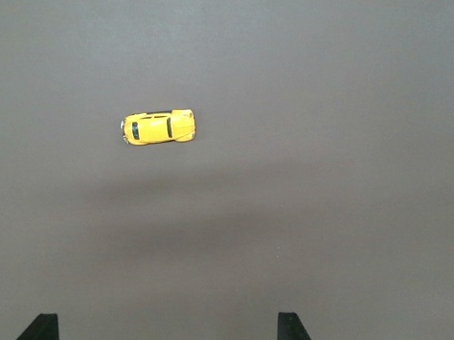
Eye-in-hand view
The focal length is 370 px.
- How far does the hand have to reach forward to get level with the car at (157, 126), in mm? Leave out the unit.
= 389
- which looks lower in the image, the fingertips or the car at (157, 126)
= the fingertips
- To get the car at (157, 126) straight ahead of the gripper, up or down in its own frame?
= up
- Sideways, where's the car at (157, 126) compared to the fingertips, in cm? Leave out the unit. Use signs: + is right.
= -4.2
